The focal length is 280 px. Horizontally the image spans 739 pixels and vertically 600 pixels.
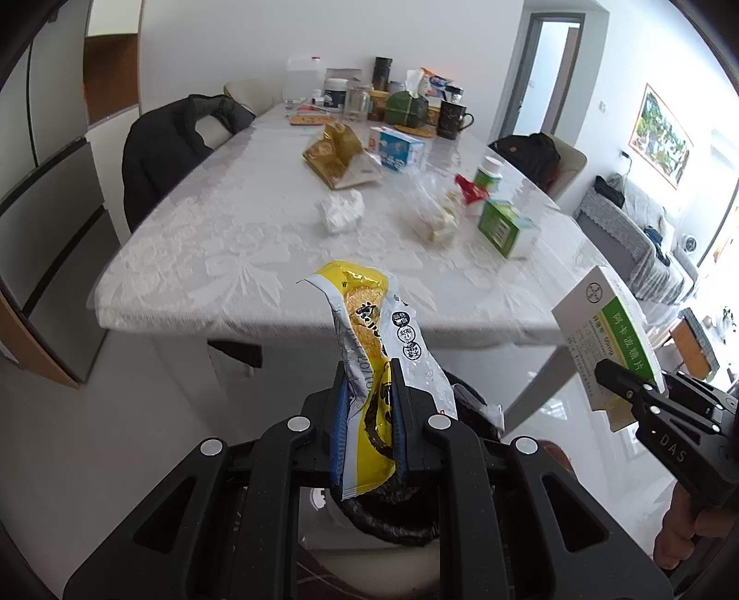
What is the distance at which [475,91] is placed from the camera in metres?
1.05

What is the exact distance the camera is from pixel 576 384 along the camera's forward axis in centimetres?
109.4

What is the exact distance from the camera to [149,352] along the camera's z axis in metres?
0.85

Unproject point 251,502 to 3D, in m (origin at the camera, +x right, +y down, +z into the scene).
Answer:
(-0.024, 0.042, 0.046)

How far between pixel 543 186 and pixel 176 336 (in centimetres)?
124.2

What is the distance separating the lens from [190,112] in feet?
1.29

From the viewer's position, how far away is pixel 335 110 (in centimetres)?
82.5

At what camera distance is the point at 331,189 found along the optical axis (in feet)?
1.26

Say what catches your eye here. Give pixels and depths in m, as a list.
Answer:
- white table (207,258): 0.256 m
- crumpled tissue (341,210): 0.303 m
- green box (503,225): 0.318 m
- gold bag (332,157): 0.443 m
- black jacket (171,147): 0.373 m
- bin (392,521): 0.300 m

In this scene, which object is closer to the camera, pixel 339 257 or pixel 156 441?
pixel 339 257

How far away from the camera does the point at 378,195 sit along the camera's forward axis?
391mm

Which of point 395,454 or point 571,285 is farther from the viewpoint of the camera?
point 571,285

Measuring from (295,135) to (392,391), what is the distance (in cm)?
69.1

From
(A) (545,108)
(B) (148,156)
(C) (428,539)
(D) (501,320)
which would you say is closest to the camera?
(D) (501,320)

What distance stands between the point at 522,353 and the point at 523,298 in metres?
1.11

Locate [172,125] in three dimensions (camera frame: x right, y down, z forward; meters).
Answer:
(-0.382, -0.351, 0.379)

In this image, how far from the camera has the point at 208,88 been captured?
908mm

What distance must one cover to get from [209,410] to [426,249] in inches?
18.17
